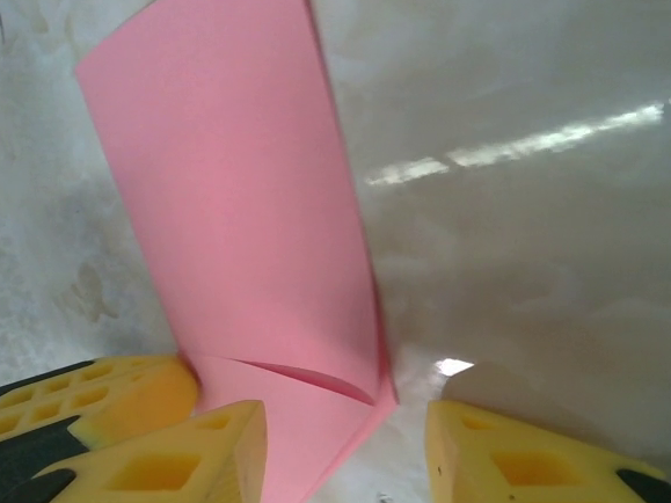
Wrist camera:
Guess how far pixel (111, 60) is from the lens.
It's about 13.4 cm away.
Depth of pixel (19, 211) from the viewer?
Estimated at 23.4 cm.
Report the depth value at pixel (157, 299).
Around 16.3 cm.
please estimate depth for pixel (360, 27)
Pixel (360, 27) sits about 8.0 cm away.
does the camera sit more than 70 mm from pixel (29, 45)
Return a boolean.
True
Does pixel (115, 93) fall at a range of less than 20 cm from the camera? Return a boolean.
True
